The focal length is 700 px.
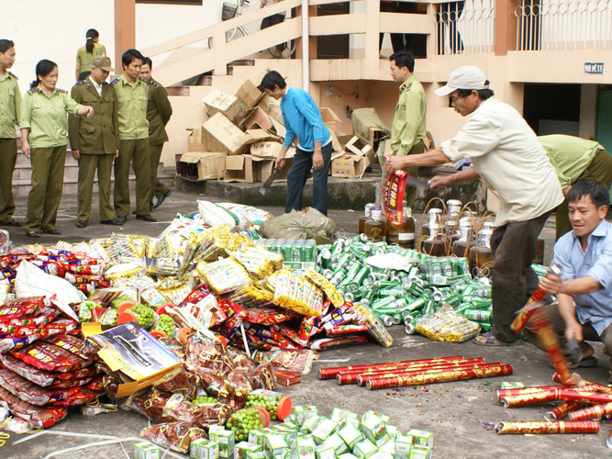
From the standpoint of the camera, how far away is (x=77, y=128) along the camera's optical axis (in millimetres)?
8095

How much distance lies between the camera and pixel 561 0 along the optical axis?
1188 centimetres

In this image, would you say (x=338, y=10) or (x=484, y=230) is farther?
(x=338, y=10)

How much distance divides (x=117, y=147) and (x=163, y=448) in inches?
224

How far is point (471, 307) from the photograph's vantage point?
5.39m

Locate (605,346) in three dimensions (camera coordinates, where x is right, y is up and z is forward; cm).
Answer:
(174, -68, 409)

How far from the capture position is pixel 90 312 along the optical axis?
4403 mm

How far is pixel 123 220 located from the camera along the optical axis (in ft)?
28.5

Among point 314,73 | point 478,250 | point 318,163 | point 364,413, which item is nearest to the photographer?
point 364,413

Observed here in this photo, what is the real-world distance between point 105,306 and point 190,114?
911 centimetres

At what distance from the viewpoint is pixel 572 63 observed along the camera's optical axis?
36.7ft

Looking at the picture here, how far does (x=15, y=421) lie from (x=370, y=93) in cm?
1249

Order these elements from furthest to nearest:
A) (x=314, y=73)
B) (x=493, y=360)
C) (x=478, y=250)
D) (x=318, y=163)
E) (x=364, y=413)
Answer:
(x=314, y=73), (x=318, y=163), (x=478, y=250), (x=493, y=360), (x=364, y=413)

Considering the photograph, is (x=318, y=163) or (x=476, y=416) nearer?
(x=476, y=416)

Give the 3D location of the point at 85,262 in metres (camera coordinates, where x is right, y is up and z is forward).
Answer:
(-1.67, -0.25, 5.29)

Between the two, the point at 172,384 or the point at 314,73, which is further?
the point at 314,73

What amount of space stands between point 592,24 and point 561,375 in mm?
9316

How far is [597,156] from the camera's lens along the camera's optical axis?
6163mm

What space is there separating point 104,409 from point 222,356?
28.2 inches

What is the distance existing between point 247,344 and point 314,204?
3683mm

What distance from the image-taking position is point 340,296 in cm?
505

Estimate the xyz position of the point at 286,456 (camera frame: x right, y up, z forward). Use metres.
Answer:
(-0.09, -1.02, 3.13)

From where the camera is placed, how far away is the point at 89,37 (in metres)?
12.1
